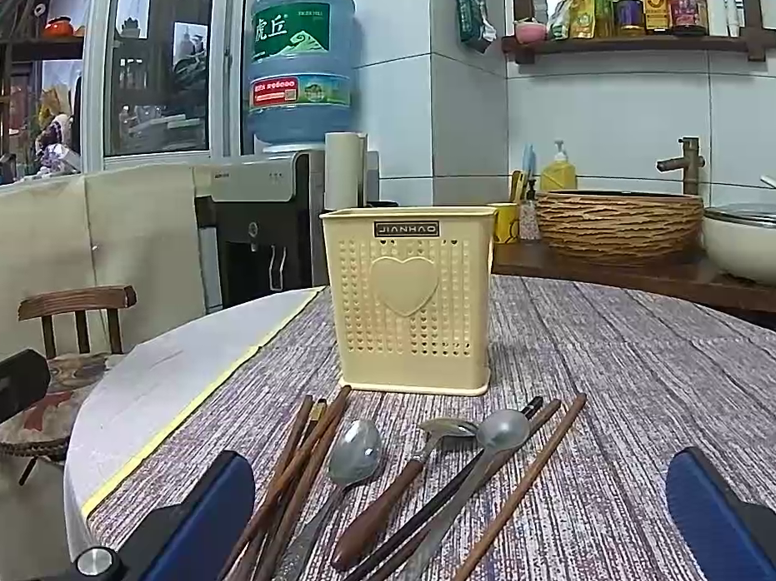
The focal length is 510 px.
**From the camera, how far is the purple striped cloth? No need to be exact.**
approximately 0.41 metres

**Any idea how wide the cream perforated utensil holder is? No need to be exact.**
approximately 0.13 metres

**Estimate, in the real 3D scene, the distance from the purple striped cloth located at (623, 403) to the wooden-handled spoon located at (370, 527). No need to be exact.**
approximately 0.25 metres

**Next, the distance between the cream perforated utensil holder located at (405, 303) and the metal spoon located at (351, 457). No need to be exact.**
approximately 0.15 metres

